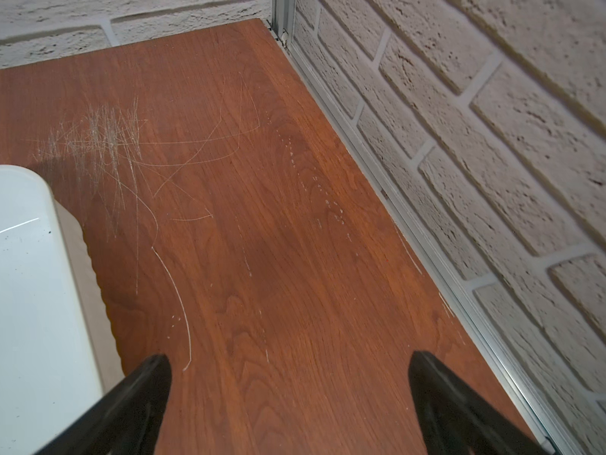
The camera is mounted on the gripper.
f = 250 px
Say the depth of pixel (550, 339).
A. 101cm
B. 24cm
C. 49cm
B. 24cm
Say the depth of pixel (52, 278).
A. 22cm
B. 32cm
A. 22cm
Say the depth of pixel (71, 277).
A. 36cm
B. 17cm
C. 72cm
B. 17cm
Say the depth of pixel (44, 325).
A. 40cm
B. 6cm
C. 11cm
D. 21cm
D. 21cm
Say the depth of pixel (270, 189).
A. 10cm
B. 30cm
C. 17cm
B. 30cm
